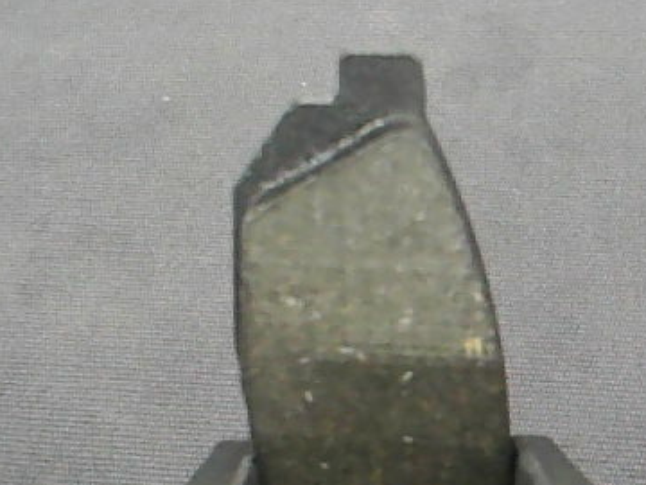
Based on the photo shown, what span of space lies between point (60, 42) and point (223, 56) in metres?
0.10

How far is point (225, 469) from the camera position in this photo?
0.343 ft

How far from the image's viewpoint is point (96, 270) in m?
0.42

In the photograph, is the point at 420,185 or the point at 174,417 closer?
the point at 420,185

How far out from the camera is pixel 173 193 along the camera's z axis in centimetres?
43.7

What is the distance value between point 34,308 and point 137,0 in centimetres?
20.8

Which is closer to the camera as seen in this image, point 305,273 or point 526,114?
point 305,273

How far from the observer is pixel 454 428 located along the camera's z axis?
0.12 meters

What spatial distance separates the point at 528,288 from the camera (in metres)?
0.38

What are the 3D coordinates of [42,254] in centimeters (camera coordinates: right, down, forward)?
(-13.1, 0.6, 42.6)

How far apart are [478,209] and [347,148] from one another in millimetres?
297

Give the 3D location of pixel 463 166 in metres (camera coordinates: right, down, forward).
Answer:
(0.067, -0.037, 0.423)

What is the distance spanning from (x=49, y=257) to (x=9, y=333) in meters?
0.04

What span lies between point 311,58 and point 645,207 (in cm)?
19.3

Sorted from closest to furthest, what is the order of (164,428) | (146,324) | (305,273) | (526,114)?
(305,273) → (164,428) → (146,324) → (526,114)

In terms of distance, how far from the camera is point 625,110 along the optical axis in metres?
0.43

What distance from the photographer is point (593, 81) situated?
44.4 centimetres

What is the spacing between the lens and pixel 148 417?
36.8 centimetres

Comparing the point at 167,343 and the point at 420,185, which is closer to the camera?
the point at 420,185

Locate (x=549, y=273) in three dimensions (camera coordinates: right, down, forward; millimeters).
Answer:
(99, 14, 380)

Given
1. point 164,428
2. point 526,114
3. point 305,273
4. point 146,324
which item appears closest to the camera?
point 305,273

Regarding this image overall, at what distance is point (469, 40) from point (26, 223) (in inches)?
9.57

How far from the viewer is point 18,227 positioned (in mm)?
438
